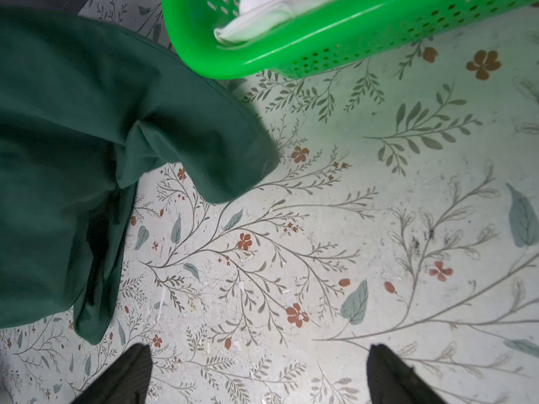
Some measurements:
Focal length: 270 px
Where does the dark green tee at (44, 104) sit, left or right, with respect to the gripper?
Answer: Left.
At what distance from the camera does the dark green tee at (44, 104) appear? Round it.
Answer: The camera is 22 cm from the dark green tee at (44, 104).
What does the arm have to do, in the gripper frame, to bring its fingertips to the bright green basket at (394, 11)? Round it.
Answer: Measured from the fingertips in the gripper frame, the bright green basket at (394, 11) lies 6 cm right, 11 cm up and 7 cm forward.
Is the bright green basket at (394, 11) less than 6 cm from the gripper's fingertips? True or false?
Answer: False.
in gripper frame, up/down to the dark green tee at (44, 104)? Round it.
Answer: 6 cm up in the wrist view.
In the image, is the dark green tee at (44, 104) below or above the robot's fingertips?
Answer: In the image, the dark green tee at (44, 104) is above the robot's fingertips.
